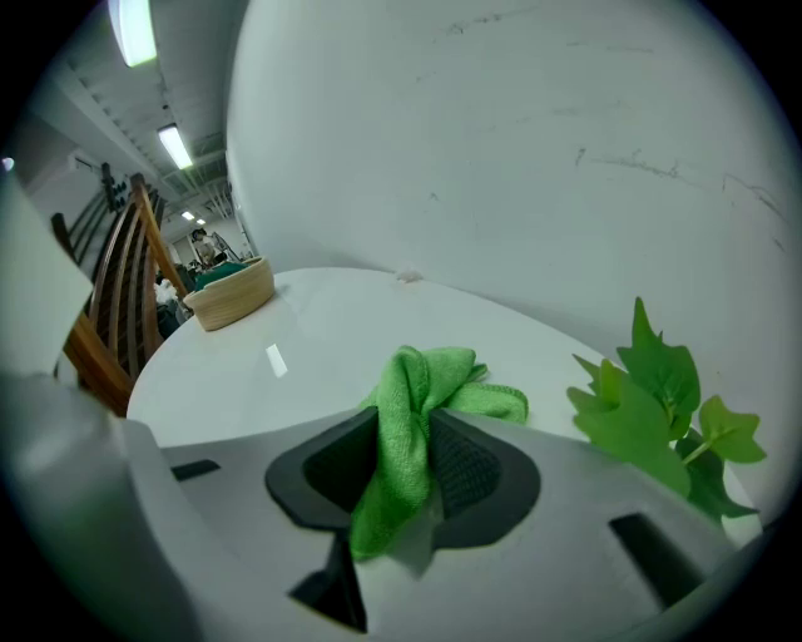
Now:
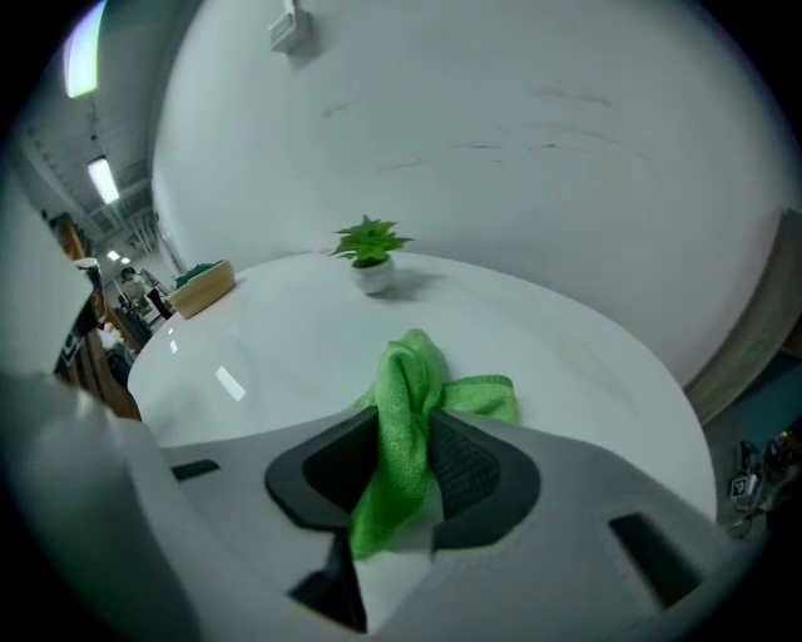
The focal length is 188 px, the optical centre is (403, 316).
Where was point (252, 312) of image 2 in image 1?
[265, 410]
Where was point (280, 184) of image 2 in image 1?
[353, 157]
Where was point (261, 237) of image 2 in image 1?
[321, 232]
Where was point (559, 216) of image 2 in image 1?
out of view
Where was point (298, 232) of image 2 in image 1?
[373, 238]
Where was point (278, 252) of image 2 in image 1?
[341, 257]
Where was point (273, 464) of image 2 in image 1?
on the gripper
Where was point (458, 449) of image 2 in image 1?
on the gripper
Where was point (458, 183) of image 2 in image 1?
out of view
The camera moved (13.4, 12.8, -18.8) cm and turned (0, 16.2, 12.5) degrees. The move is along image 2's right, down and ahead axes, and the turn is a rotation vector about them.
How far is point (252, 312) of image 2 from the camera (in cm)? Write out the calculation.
Same point in image 1: (265, 410)
Lens distortion: too large to triangulate
Estimated depth ≈ 29.4 cm
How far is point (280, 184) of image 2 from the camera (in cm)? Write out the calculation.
Same point in image 1: (353, 157)
Lens distortion: too large to triangulate
Estimated depth ≈ 40.6 cm
